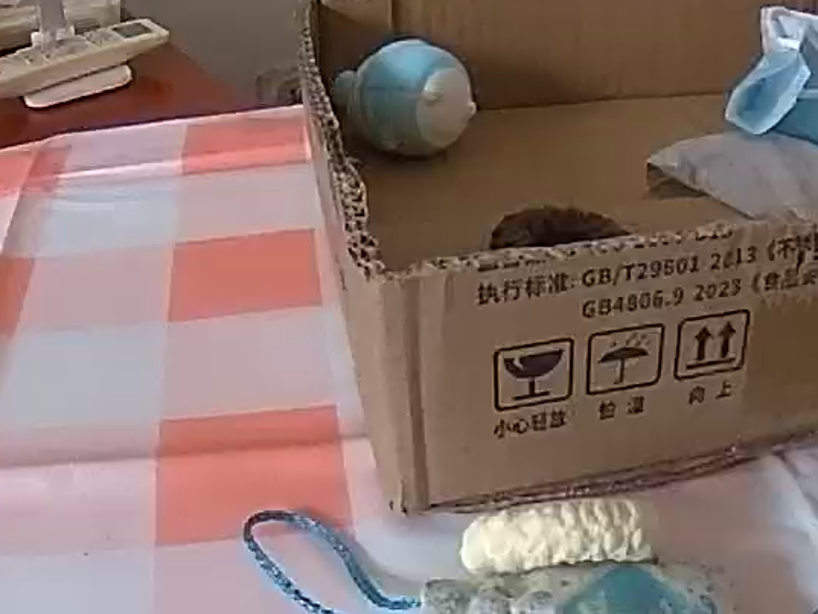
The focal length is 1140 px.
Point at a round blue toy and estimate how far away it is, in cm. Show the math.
Location: (410, 92)
Endpoints: (374, 50), (437, 155)
Apparent span = √((437 - 374)² + (155 - 50)²) = 122 px
Real span ≈ 4.9 cm
Distance = focal length × real span / apparent span = 1140 × 4.9 / 122 = 45.8 cm
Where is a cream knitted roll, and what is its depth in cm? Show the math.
Location: (562, 537)
Endpoints: (461, 545), (647, 526)
Apparent span = √((647 - 461)² + (545 - 526)²) = 187 px
Real span ≈ 4.4 cm
Distance = focal length × real span / apparent span = 1140 × 4.4 / 187 = 26.8 cm
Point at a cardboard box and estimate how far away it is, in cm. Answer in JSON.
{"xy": [753, 396], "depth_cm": 31.2}
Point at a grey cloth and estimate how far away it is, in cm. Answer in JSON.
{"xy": [768, 175], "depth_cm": 38.9}
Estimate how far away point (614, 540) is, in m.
0.265
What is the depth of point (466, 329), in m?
0.270
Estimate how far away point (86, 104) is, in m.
0.674
